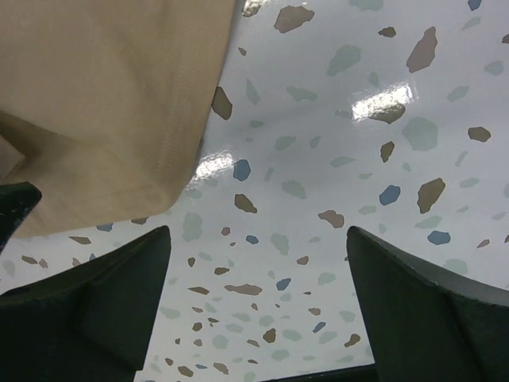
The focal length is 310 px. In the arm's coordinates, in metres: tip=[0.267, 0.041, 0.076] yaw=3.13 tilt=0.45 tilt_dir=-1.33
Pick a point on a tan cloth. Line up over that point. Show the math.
Tan cloth: pixel (114, 77)
Going straight down, the gripper lands at: (270, 179)
Gap right in the image ≈ -0.097 m
Gap up in the image ≈ 0.064 m
Image right, in the arm's axes = (cos(yaw), sin(yaw)) = (cos(3.13), sin(3.13)) = (-1.000, 0.012)
Image up, in the arm's axes = (-sin(yaw), cos(yaw)) = (-0.012, -1.000)
Move = gap right × image right + gap up × image up = -0.097 × (-1.000, 0.012) + 0.064 × (-0.012, -1.000) = (0.096, -0.065) m
Goal = tip + move = (0.267, 0.041) + (0.096, -0.065) = (0.363, -0.024) m
Distance to move = √(0.096² + (-0.065)²) = 0.116 m
Already lined up (within 0.02 m)? 0.116 ≥ 0.02, so no
